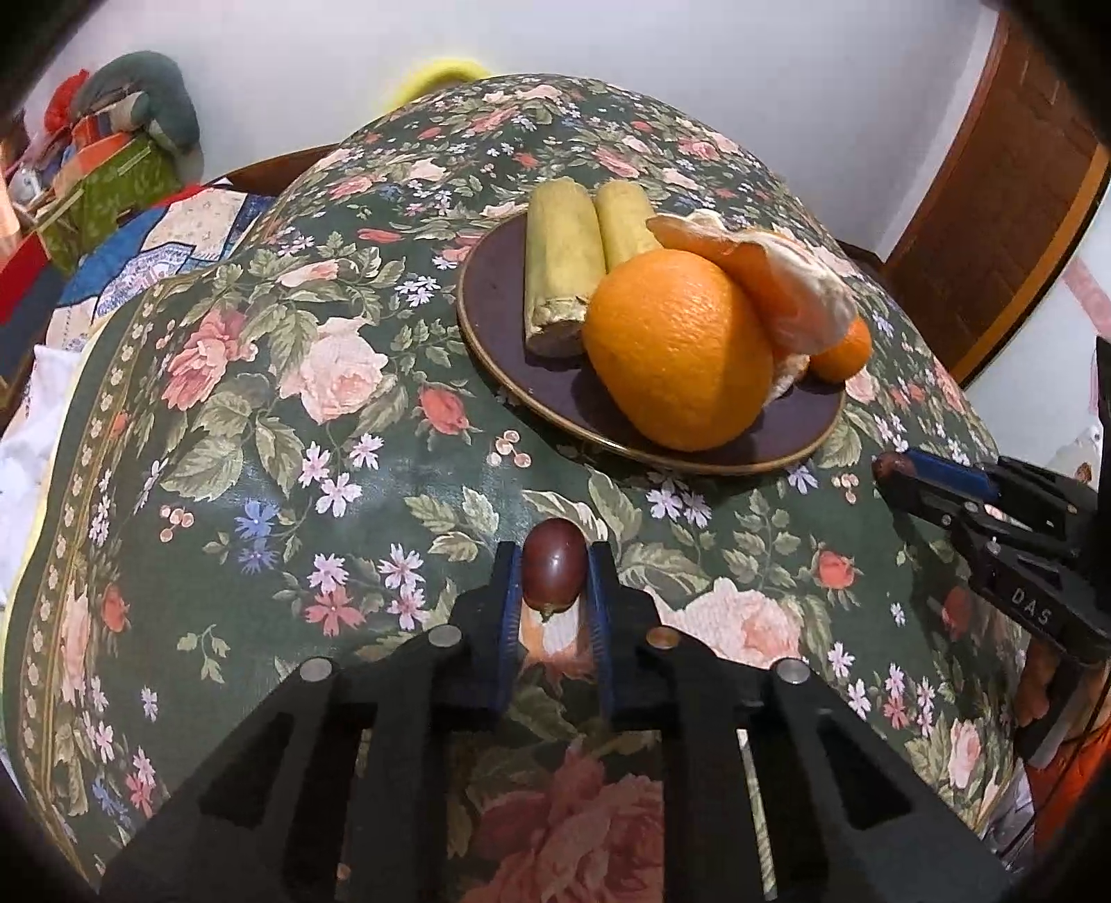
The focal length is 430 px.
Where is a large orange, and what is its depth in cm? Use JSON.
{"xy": [678, 348], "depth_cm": 10.6}
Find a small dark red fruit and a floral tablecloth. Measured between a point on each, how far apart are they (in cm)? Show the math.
Small dark red fruit: at (554, 565), depth: about 11.2 cm
Floral tablecloth: at (278, 431), depth: about 12.8 cm
Difference across the image: about 10.4 cm
Depth difference = 12.8 - 11.2 = 1.6 cm
Distance = sqrt(difference across the image^2 + depth difference^2) = sqrt(10.4^2 + 1.6^2) = 10.5 cm
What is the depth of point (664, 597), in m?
0.122
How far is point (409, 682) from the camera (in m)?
0.062
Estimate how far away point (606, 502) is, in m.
0.141
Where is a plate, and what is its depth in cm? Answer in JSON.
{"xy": [487, 313], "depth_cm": 17.0}
